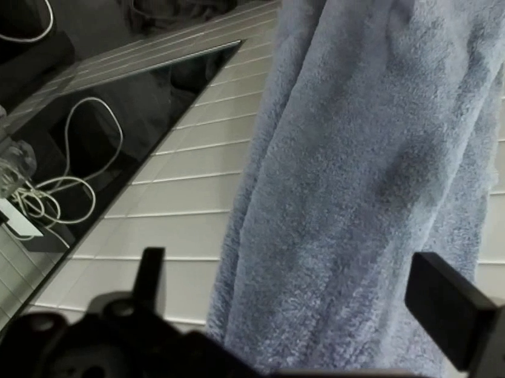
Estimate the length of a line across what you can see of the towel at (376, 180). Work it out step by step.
True size ≈ 15.2 cm
Edge pixels: (250, 154), (488, 204)
Apparent size = √((488 - 250)² + (204 - 154)²) = 243 px
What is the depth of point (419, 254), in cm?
15.5
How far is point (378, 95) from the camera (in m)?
0.286
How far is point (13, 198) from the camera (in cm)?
150.5
